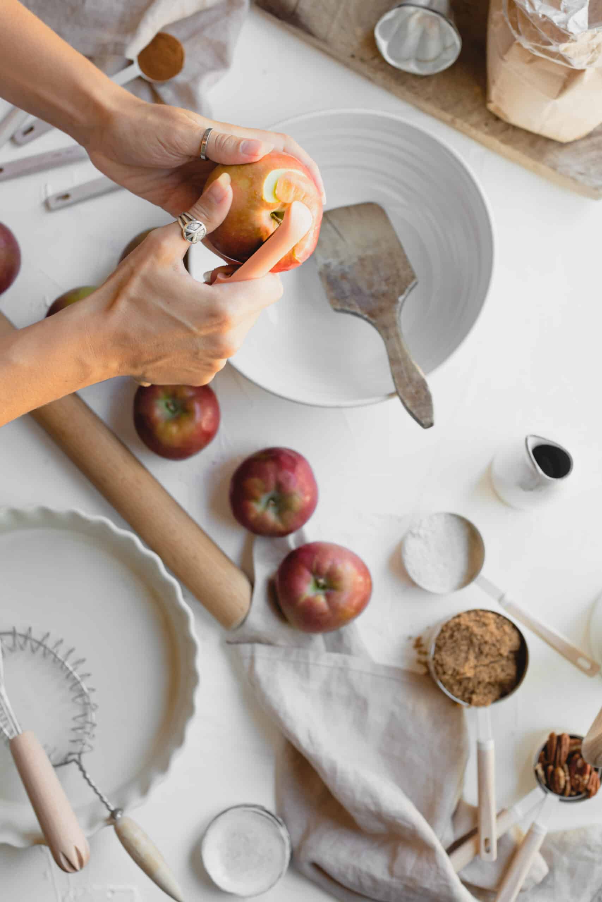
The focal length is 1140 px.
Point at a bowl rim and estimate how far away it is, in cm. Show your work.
Location: (491, 242)
Edges: (358, 404), (412, 123)
Apparent size = sqrt((412 - 358)^2 + (404 - 123)^2) = 286 px
Physical size ≈ 22.7 cm
Depth = focal length * physical size / apparent size = 1140 * 22.7 / 286 = 90.5 cm
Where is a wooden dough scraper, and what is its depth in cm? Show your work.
Location: (374, 289)
Edges: (341, 208), (428, 427)
Apparent size = sqrt((428 - 341)^2 + (427 - 208)^2) = 236 px
Physical size ≈ 18.9 cm
Depth = focal length * physical size / apparent size = 1140 * 18.9 / 236 = 91.3 cm
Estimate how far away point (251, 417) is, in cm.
94.8
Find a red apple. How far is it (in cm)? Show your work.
Location: (265, 208)
Edges: (234, 261), (294, 157)
Apparent size = sqrt((294 - 234)^2 + (261 - 157)^2) = 120 px
Physical size ≈ 7.9 cm
Depth = focal length * physical size / apparent size = 1140 * 7.9 / 120 = 75.0 cm
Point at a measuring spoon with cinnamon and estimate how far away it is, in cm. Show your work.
Location: (143, 66)
Edges: (14, 142), (181, 46)
Apparent size = sqrt((181 - 14)^2 + (142 - 46)^2) = 193 px
Physical size ≈ 16.0 cm
Depth = focal length * physical size / apparent size = 1140 * 16.0 / 193 = 94.5 cm
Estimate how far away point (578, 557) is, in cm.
94.5
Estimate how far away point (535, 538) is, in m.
0.945
